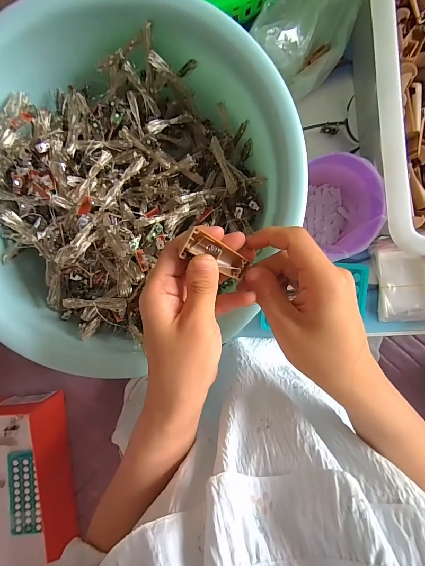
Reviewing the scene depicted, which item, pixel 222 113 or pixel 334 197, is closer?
pixel 222 113

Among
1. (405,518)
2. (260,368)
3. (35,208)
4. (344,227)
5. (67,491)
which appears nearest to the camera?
(405,518)

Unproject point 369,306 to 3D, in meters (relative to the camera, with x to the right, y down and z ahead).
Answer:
(0.211, 0.032, 0.409)

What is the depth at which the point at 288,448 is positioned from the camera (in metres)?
0.22

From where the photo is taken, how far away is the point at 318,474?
0.20 metres

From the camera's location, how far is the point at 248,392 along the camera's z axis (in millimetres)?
268

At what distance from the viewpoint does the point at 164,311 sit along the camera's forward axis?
19.0 cm

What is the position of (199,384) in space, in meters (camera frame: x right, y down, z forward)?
(-0.008, 0.063, 0.187)

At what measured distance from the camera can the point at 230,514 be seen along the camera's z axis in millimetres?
178

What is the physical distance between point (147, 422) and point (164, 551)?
6.8cm

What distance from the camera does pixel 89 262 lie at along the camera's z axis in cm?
30.9

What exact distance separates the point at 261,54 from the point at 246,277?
0.21 m

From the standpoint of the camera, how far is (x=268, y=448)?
0.22m

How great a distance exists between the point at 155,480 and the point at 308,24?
0.44 metres

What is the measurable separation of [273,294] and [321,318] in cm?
3.5

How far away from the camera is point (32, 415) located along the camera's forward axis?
1.329 ft

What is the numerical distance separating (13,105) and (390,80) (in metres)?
0.37

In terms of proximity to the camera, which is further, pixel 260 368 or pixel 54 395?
pixel 54 395

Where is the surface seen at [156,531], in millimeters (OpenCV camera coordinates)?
(-33, 146, 179)

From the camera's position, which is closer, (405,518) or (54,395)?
(405,518)

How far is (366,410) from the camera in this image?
0.20 meters

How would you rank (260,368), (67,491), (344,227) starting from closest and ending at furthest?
(260,368), (344,227), (67,491)

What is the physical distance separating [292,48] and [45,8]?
0.24 meters
